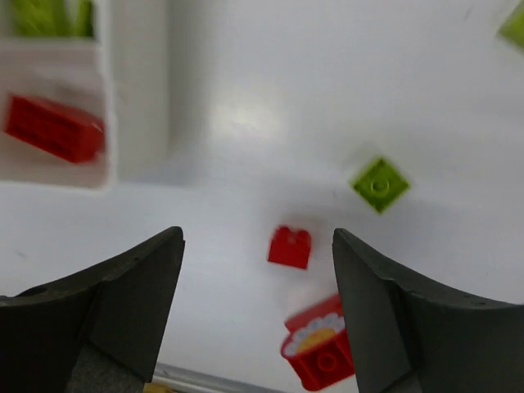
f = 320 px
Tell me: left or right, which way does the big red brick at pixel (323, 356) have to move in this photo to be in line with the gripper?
Left.
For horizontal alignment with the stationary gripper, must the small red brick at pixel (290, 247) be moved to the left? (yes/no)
Yes.
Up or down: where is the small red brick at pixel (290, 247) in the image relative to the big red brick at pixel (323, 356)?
Up.
